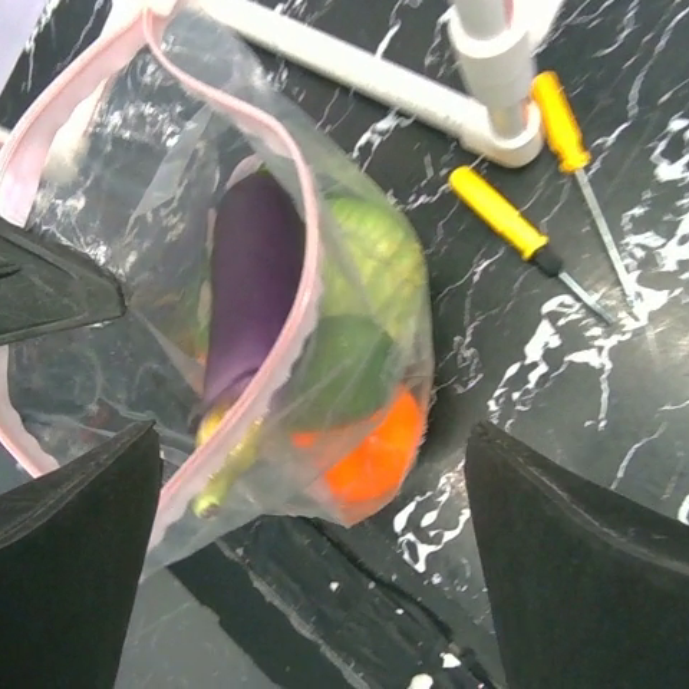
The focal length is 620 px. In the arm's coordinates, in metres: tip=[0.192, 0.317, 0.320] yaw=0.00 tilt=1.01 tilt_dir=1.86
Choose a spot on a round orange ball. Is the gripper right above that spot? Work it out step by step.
Round orange ball: at (378, 452)
Where the gripper would land: (497, 408)
Error right in the picture ≈ -0.039 m
Error up in the picture ≈ -0.020 m
Picture right, in the arm's axes = (cos(yaw), sin(yaw)) = (cos(0.00), sin(0.00)) = (1.000, 0.000)
Picture up, in the arm's axes = (-sin(yaw), cos(yaw)) = (0.000, 1.000)
Move = error right × picture right + error up × picture up = -0.039 × (1.000, 0.000) + (-0.020) × (0.000, 1.000) = (-0.039, -0.020) m
Goal = tip + move = (0.192, 0.317) + (-0.039, -0.020) = (0.153, 0.297) m
Length of the move = √((-0.039)² + (-0.020)²) = 0.044 m
Lined up (within 0.02 m)? 0.044 ≥ 0.02, so no
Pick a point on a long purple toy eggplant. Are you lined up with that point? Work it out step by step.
Long purple toy eggplant: at (253, 287)
Where the gripper would land: (497, 408)
Error right in the picture ≈ -0.060 m
Error up in the picture ≈ 0.052 m
Picture right, in the arm's axes = (cos(yaw), sin(yaw)) = (cos(0.00), sin(0.00)) = (1.000, 0.000)
Picture up, in the arm's axes = (-sin(yaw), cos(yaw)) = (0.000, 1.000)
Move = error right × picture right + error up × picture up = -0.060 × (1.000, 0.000) + 0.052 × (0.000, 1.000) = (-0.060, 0.052) m
Goal = tip + move = (0.192, 0.317) + (-0.060, 0.052) = (0.132, 0.369) m
Length of the move = √((-0.060)² + 0.052²) = 0.079 m
Lined up (within 0.02 m)? 0.079 ≥ 0.02, so no
